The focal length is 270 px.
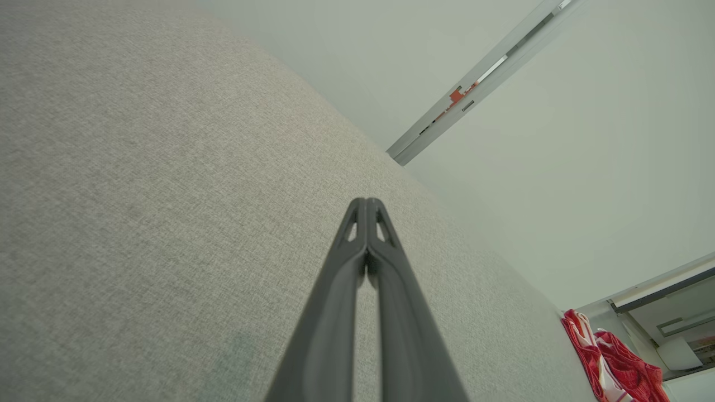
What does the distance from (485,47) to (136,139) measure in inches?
26.99

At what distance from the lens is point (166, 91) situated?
0.722 ft

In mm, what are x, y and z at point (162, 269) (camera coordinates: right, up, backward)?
(-107, -42, -146)

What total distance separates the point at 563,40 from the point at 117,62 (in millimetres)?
778

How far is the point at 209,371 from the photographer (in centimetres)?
13.5

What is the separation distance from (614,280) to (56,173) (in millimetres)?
1382

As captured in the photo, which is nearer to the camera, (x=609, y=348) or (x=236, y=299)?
(x=236, y=299)

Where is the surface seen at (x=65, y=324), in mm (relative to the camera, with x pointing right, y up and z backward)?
(-128, -58, -110)

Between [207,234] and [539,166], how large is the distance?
83.5cm

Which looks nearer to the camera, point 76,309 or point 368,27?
point 76,309

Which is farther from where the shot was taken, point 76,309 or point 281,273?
point 281,273

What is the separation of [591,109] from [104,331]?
90.7 centimetres

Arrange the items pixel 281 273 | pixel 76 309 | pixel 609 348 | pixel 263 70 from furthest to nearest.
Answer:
1. pixel 609 348
2. pixel 263 70
3. pixel 281 273
4. pixel 76 309

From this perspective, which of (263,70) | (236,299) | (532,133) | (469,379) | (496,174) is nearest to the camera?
(236,299)

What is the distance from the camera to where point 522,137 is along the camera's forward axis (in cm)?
70.9

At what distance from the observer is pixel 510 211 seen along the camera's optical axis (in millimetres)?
842

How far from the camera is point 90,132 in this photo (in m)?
0.162

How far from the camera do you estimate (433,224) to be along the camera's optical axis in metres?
0.385

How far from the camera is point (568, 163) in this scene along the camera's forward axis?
72.8 cm

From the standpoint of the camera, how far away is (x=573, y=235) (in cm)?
85.7

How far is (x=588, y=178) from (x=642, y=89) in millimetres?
247

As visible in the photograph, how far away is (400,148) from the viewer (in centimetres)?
78.4

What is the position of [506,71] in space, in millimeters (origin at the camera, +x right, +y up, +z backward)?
(350, 285, -632)
